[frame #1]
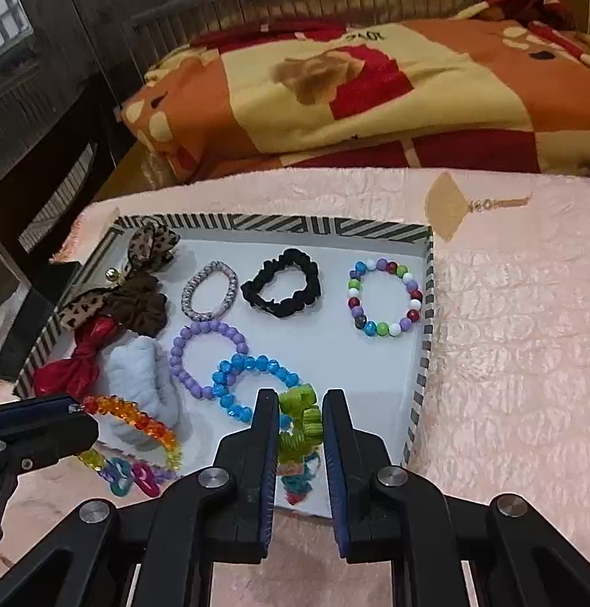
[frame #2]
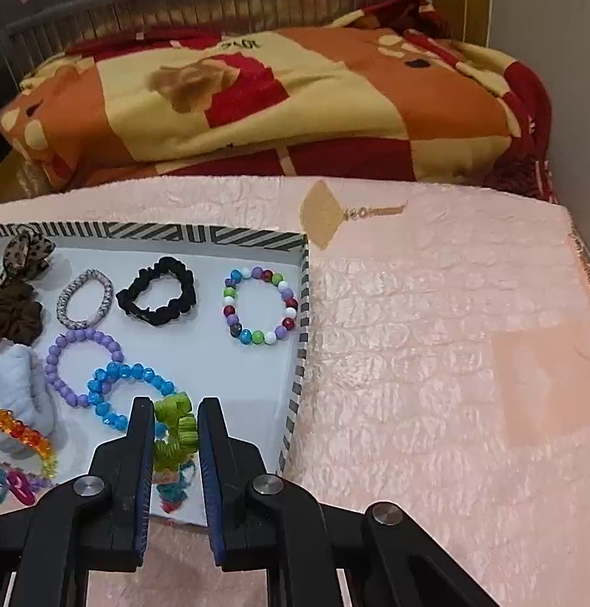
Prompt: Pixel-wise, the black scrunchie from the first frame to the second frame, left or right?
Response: left

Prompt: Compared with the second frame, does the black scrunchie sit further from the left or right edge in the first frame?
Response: left

